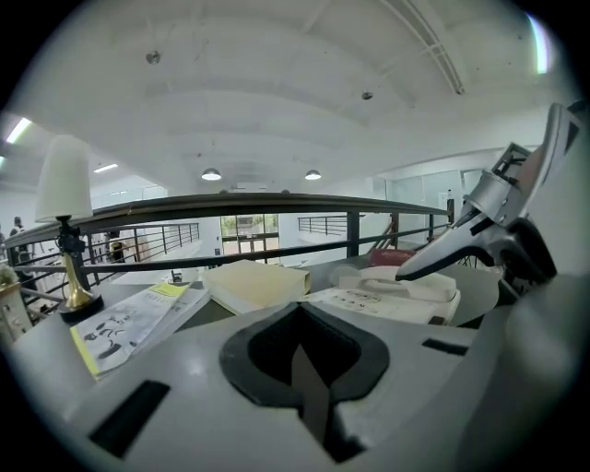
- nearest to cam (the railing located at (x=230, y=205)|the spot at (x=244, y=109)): The railing located at (x=230, y=205).
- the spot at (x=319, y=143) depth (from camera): 4.24 meters.
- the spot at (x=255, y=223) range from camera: 7.85 meters.
